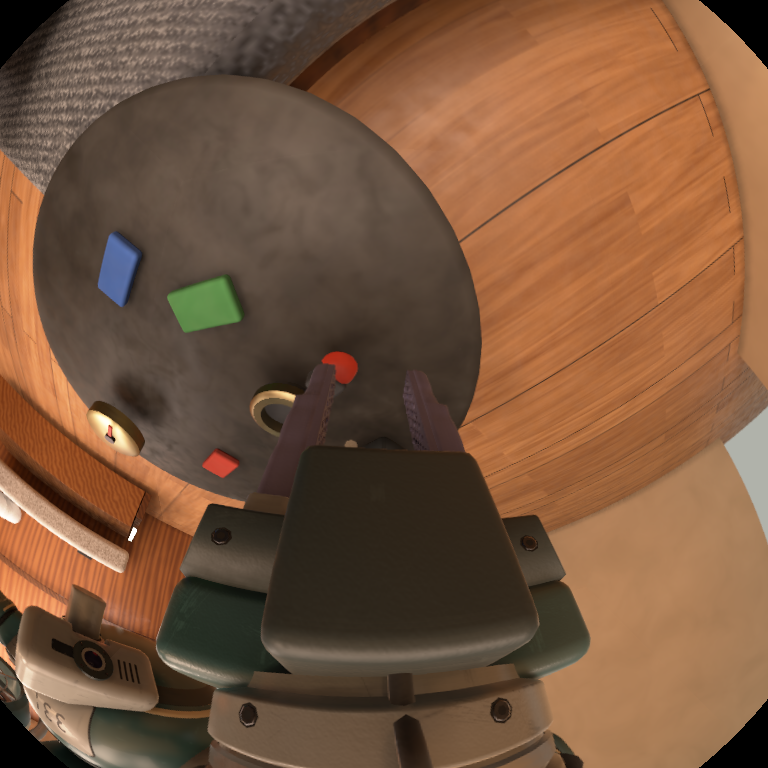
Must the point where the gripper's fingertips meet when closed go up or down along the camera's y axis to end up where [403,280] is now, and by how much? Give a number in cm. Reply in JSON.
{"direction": "up", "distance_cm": 6.7}

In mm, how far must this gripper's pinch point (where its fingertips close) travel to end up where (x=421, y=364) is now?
81

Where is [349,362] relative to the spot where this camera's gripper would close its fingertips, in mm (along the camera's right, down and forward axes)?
(-14, -11, 16)

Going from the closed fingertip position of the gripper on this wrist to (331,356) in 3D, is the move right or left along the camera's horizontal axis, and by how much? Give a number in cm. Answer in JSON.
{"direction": "left", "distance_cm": 2.5}

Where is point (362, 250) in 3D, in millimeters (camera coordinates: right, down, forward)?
(-14, -84, 176)

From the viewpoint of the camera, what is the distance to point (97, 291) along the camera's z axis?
0.596 ft

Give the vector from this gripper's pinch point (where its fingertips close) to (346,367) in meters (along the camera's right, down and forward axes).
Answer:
(-0.015, -0.008, 0.014)

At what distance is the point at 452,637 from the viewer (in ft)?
0.07

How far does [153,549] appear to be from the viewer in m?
2.01

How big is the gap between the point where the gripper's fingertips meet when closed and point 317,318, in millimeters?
75

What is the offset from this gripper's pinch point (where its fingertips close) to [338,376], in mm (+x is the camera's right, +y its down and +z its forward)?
(-21, -3, 17)

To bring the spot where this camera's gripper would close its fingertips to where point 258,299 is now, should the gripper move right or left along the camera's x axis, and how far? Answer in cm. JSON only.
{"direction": "left", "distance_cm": 8.4}

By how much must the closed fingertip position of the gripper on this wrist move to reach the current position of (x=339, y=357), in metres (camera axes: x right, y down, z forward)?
(-0.020, -0.014, 0.014)

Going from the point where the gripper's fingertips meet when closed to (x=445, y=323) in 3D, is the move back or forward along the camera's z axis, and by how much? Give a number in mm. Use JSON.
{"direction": "forward", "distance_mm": 43}

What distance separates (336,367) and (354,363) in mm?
13

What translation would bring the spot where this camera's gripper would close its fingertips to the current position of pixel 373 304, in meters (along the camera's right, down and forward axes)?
(0.001, -0.053, 0.035)

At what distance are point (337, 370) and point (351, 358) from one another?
0.01m

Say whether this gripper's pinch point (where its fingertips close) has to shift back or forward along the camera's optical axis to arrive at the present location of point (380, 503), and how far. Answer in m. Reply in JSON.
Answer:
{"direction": "back", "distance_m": 0.129}

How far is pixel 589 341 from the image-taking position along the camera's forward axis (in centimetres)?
73.8

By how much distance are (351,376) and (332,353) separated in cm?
1.9
